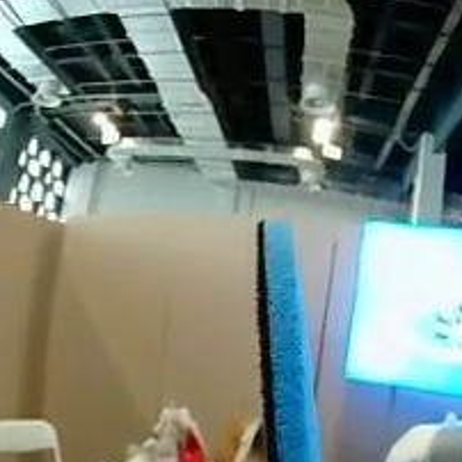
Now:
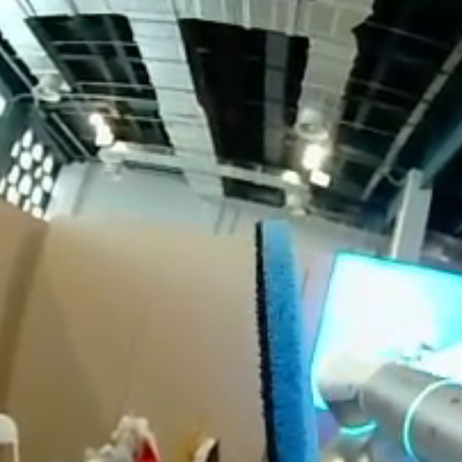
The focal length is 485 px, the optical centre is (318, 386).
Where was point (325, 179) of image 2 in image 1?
[337, 152]
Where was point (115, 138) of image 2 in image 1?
[121, 135]
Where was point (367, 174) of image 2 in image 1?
[378, 144]
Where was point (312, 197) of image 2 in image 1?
[326, 172]
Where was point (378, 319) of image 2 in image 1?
[412, 285]
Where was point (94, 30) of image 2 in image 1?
[86, 32]
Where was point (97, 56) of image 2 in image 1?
[92, 56]
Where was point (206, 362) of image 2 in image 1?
[241, 346]
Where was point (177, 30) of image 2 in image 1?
[169, 21]
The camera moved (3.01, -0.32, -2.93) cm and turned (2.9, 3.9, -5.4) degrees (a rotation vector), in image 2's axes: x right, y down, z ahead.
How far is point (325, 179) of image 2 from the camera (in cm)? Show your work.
Match in image 1: (337, 152)
Lens distortion: too large to triangulate
Estimated depth ≈ 643.1 cm
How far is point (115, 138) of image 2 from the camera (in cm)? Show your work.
Match in image 1: (121, 135)
Lens distortion: too large to triangulate
Estimated depth ≈ 622.0 cm
